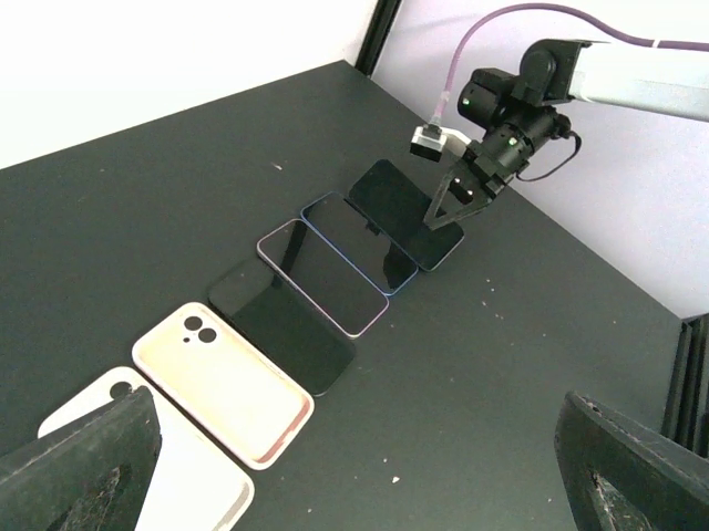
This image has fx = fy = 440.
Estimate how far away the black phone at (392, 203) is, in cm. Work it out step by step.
Actual span ≈ 15.6 cm
Opposite edges: (363, 176), (448, 254)
Span in pixels = sqrt((448 - 363)^2 + (254 - 176)^2) = 115 px
Depth = focal length * actual span / span in pixels = 440 * 15.6 / 115 = 59.7 cm
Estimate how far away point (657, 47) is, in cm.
43.7
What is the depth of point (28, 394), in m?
0.32
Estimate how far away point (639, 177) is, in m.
0.64
